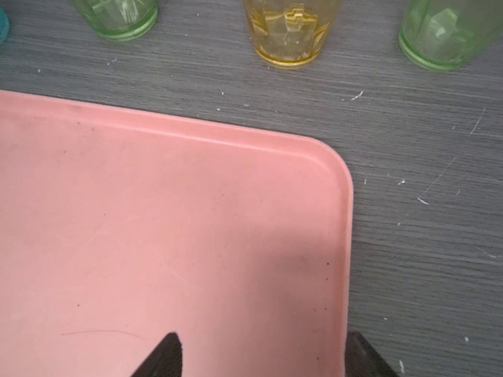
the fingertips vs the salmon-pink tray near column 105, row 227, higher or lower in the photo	lower
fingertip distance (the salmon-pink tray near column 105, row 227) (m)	0.131
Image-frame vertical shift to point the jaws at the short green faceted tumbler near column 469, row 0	up
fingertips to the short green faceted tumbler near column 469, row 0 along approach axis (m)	0.128
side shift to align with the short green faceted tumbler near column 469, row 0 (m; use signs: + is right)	0.126
